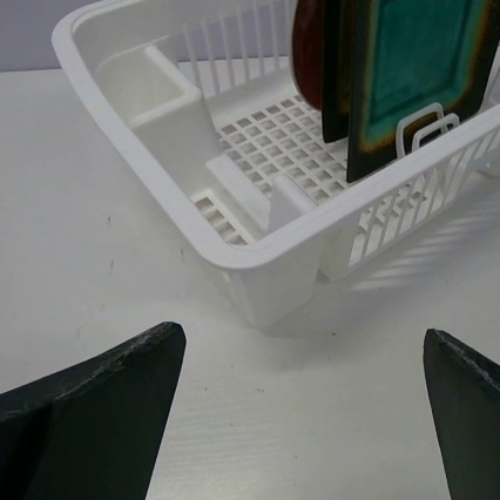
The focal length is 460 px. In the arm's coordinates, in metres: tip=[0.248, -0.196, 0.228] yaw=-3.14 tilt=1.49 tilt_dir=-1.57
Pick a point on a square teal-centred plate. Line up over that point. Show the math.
Square teal-centred plate: at (425, 65)
Spot straight below the gripper: (288, 481)
Error right in the picture ≈ 0.111 m
Error up in the picture ≈ 0.354 m
Picture right, in the arm's axes = (cos(yaw), sin(yaw)) = (cos(-3.14), sin(-3.14)) = (-1.000, -0.002)
Picture up, in the arm's axes = (-sin(yaw), cos(yaw)) = (0.002, -1.000)
Move = error right × picture right + error up × picture up = 0.111 × (-1.000, -0.002) + 0.354 × (0.002, -1.000) = (-0.110, -0.354) m
New position = tip + move = (0.248, -0.196) + (-0.110, -0.354) = (0.138, -0.550) m
Distance to move = √((-0.110)² + (-0.354)²) = 0.371 m
Lined up before moving (within 0.02 m)? 0.371 ≥ 0.02, so no
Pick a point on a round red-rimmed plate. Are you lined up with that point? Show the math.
Round red-rimmed plate: at (305, 48)
Spot straight below the gripper: (288, 481)
Error right in the picture ≈ -0.004 m
Error up in the picture ≈ 0.327 m
Picture right, in the arm's axes = (cos(yaw), sin(yaw)) = (cos(-3.14), sin(-3.14)) = (-1.000, -0.002)
Picture up, in the arm's axes = (-sin(yaw), cos(yaw)) = (0.002, -1.000)
Move = error right × picture right + error up × picture up = -0.004 × (-1.000, -0.002) + 0.327 × (0.002, -1.000) = (0.005, -0.327) m
New position = tip + move = (0.248, -0.196) + (0.005, -0.327) = (0.253, -0.523) m
Distance to move = √(0.005² + (-0.327)²) = 0.327 m
Lined up (within 0.02 m)? 0.327 ≥ 0.02, so no
